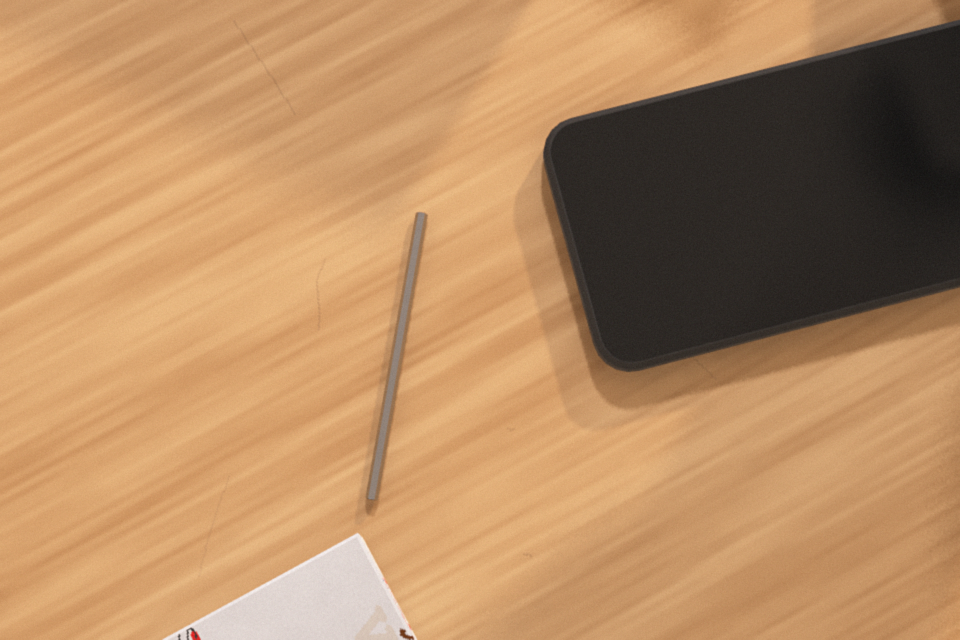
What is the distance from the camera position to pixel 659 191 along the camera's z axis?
0.544 m

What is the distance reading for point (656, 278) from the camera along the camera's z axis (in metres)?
0.539

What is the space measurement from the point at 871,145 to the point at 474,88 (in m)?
0.115

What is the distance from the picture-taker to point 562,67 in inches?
21.98

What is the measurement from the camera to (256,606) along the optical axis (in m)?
0.504

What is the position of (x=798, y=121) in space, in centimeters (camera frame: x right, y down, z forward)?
(9.1, -5.7, 54.8)

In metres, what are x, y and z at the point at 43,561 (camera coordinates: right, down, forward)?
(-0.122, 0.067, 0.533)

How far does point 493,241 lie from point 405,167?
3.4 cm

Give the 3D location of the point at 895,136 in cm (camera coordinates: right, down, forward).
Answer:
(11.9, -5.3, 54.7)

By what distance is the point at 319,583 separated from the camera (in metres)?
0.506

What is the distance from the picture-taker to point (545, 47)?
55.9 cm

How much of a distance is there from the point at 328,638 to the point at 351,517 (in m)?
0.043

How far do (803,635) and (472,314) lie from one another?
129mm

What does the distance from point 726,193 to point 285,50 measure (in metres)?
0.135

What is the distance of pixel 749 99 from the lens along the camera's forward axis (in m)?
0.549

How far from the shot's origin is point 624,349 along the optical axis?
536mm

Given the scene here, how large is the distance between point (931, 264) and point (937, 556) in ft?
0.269

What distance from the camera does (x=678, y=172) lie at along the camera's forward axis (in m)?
0.545
